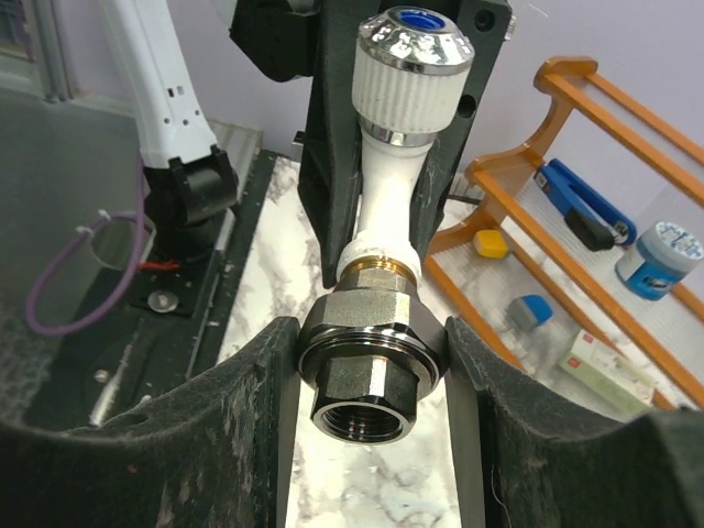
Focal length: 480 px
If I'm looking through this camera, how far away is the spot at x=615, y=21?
65.4 centimeters
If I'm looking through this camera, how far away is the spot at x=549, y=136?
63.6 centimeters
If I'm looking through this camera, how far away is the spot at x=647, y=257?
49.7 centimeters
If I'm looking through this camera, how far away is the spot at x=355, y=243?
15.1 centimeters
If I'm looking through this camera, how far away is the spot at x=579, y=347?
58.6 centimeters
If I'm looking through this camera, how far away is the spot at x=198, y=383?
9.7 centimeters
